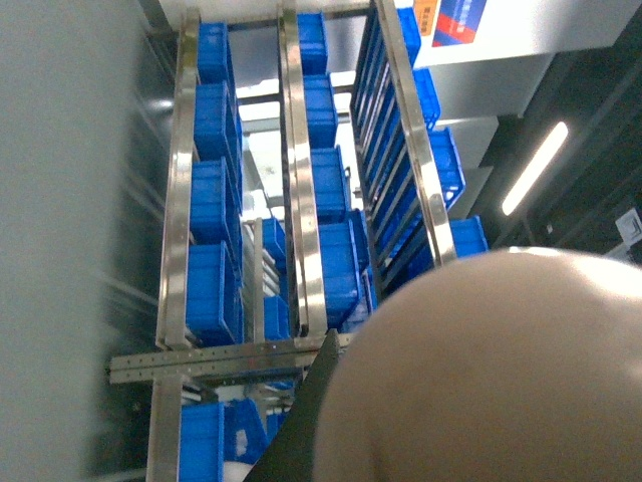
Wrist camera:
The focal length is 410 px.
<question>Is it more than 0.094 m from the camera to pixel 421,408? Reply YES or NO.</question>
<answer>NO.</answer>
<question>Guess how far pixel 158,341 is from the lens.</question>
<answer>1.540 m.</answer>
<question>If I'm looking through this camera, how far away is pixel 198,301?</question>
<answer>1.620 m.</answer>
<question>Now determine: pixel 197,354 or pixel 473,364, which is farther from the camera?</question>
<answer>Pixel 197,354.</answer>
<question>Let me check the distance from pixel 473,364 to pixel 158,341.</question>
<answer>1.659 m.</answer>
